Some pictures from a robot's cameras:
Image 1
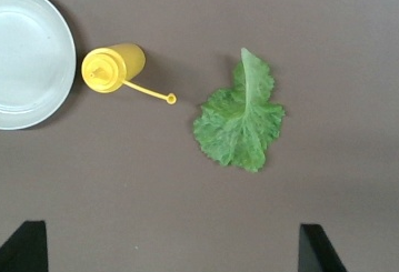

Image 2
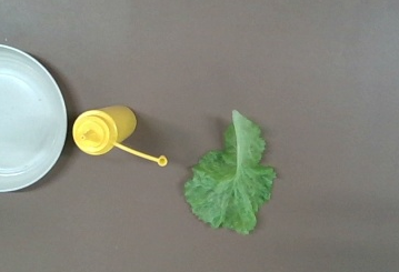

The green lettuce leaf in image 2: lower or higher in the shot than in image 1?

lower

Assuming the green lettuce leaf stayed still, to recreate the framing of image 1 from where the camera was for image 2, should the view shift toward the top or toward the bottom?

toward the bottom

